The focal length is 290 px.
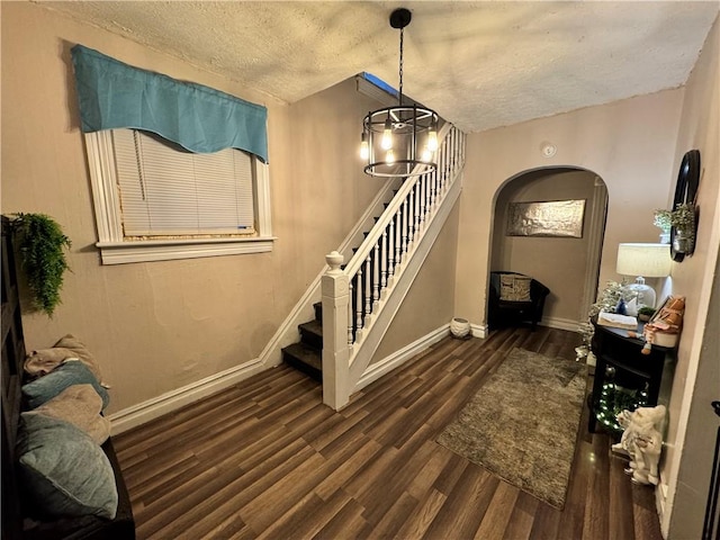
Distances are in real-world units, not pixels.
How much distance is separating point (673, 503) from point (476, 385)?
55.1 inches

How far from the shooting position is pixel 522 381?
2719 mm

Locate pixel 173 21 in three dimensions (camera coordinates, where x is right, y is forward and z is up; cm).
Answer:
(-111, 171, 148)

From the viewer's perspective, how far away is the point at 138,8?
161cm

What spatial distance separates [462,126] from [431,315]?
226cm

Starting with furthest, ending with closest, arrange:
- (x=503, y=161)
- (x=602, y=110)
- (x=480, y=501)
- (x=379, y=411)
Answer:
1. (x=503, y=161)
2. (x=602, y=110)
3. (x=379, y=411)
4. (x=480, y=501)

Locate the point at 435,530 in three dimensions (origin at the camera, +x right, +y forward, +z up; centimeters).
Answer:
(37, 141, -128)

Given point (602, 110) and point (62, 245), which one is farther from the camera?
point (602, 110)

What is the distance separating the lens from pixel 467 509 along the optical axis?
59.6 inches

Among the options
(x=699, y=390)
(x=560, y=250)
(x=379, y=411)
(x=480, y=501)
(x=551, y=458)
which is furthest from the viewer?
(x=560, y=250)

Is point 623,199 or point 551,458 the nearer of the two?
point 551,458

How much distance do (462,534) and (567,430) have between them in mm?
1236

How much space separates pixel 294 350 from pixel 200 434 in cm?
106

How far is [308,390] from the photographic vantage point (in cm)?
252

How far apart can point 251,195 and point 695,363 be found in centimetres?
301

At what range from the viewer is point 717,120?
1382mm

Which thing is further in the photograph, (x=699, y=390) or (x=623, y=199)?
(x=623, y=199)

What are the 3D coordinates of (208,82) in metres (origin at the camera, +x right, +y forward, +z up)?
(-1.18, 2.22, 1.46)

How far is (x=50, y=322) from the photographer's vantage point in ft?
5.66

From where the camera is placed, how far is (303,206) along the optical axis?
3.00 m

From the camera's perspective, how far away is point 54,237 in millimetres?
1553

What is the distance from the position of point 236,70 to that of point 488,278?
344 centimetres

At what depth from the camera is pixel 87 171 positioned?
1.77 m
